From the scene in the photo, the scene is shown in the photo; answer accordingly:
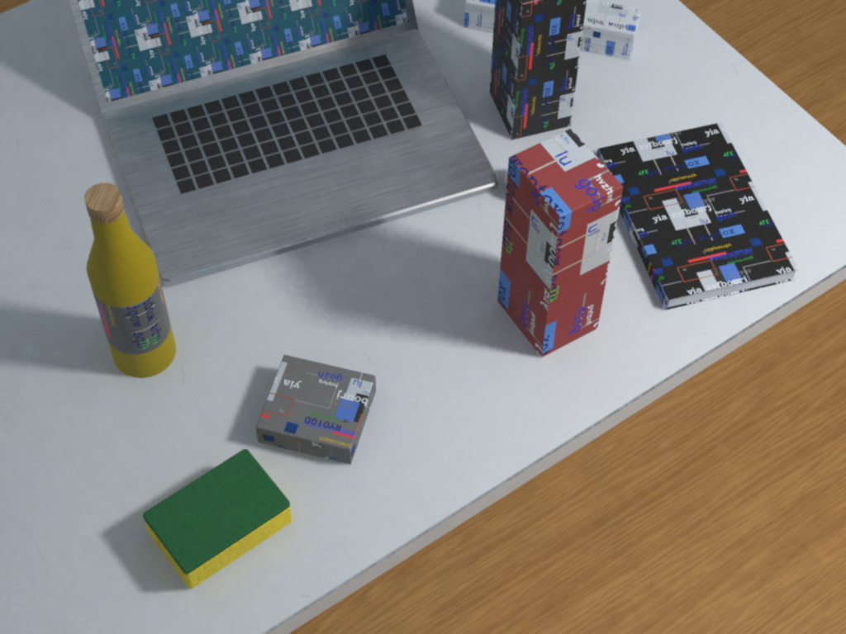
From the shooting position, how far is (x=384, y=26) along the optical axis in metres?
1.63

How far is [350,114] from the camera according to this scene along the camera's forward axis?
5.134ft

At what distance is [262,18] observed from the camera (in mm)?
1583

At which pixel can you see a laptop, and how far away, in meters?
[273, 123], 1.557 meters

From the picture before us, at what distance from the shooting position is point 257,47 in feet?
5.22

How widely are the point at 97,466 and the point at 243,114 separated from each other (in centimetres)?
43.1

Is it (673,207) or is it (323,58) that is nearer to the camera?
(673,207)

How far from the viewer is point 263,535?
4.208ft

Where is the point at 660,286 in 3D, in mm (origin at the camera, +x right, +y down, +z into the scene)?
(231, -30, 1433)

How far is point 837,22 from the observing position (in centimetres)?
252.5

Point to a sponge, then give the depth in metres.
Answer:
(218,518), 1.266 metres

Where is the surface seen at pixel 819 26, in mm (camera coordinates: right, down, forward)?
(676, -497, 2520)

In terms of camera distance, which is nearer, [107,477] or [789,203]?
[107,477]

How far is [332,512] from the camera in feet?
4.30

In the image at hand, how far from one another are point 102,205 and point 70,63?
1.535 ft

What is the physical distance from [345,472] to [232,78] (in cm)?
49.6

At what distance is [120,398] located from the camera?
137.7 centimetres

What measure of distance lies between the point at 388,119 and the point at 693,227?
1.116 feet

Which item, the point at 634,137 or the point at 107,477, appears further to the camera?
the point at 634,137
